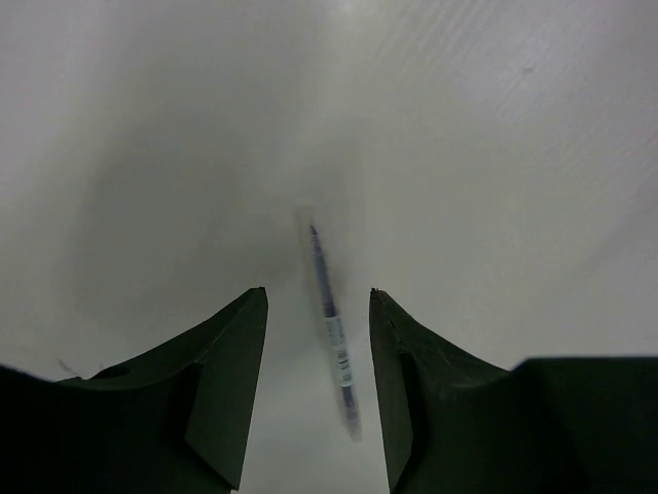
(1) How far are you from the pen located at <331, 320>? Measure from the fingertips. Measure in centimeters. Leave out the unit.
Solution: 5.3
